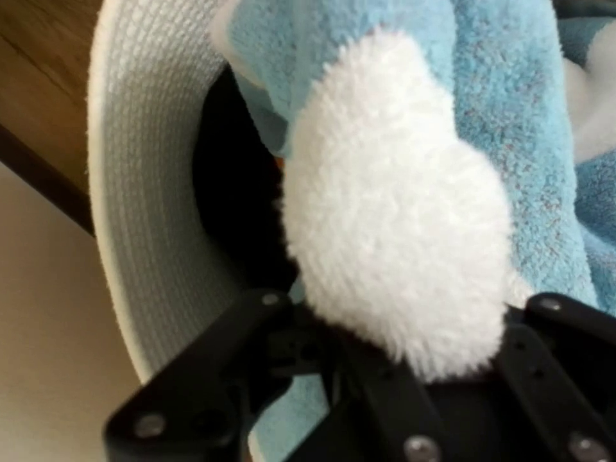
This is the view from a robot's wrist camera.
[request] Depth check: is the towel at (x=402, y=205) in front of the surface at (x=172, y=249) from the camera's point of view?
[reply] Yes
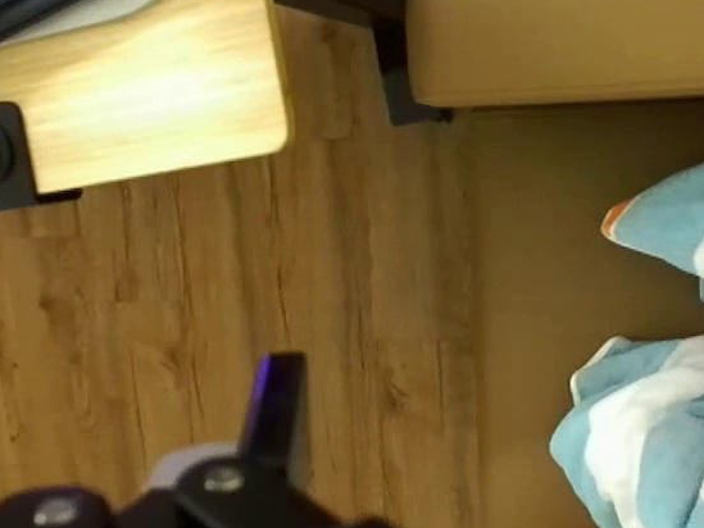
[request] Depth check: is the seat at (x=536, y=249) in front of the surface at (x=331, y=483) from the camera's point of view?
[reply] Yes
